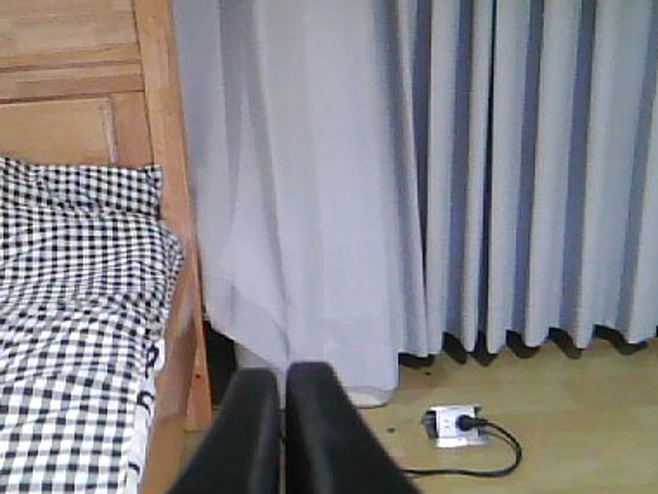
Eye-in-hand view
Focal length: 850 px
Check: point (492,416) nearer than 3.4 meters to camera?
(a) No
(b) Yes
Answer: b
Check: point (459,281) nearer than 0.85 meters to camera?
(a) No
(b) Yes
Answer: a
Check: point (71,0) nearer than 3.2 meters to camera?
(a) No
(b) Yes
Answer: b
